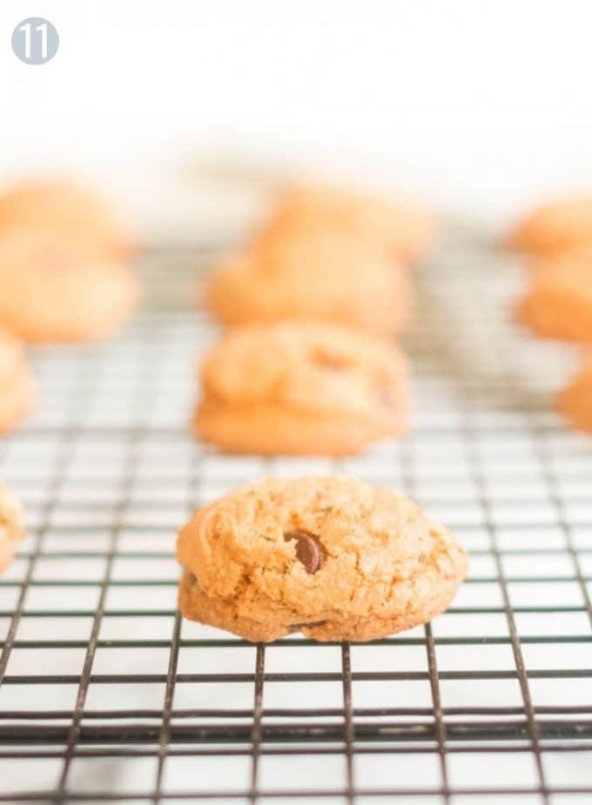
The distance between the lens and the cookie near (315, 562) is 35 cm.
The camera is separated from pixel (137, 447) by 45 cm.
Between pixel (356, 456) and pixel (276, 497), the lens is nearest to pixel (276, 497).
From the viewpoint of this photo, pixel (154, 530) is 39 cm away.
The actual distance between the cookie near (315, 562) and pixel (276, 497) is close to 2 cm.
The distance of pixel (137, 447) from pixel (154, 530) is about 5 cm.
